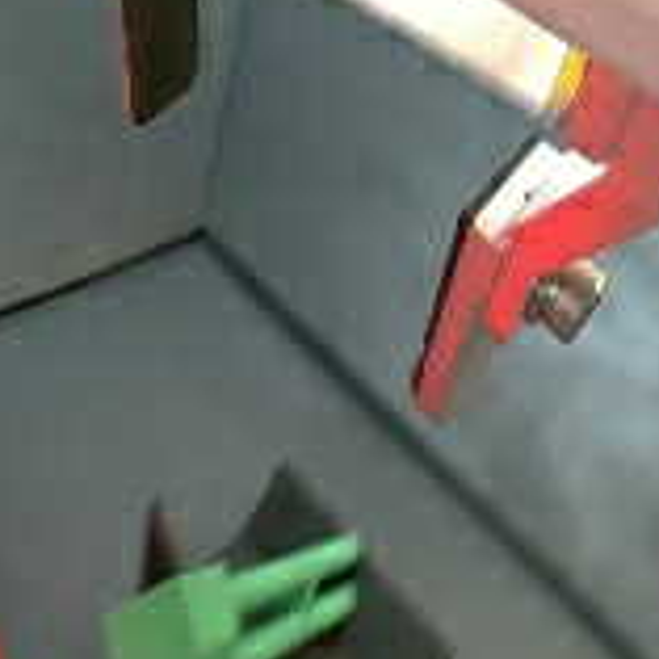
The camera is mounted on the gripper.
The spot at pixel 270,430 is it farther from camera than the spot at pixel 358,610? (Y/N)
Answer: Y
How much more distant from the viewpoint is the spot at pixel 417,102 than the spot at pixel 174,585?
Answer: 32.5 cm
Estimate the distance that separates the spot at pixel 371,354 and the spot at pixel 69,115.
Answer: 26.3 cm
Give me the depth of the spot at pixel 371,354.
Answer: 49.5 cm
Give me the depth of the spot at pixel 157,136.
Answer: 53.3 cm
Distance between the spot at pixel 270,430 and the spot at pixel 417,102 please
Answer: 23.6 cm
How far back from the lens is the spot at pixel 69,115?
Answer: 47.6 cm
